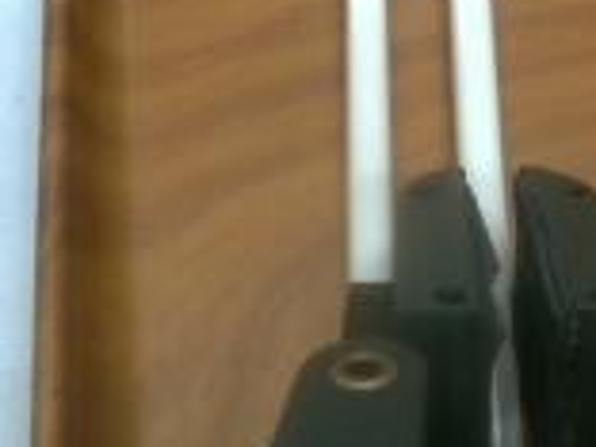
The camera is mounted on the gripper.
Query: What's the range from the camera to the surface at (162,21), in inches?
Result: 5.3
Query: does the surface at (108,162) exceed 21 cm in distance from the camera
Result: no
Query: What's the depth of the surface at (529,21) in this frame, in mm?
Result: 135
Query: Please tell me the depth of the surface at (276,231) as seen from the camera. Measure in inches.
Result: 4.7
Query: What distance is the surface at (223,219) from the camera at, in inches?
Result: 4.7
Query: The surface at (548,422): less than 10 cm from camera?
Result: yes
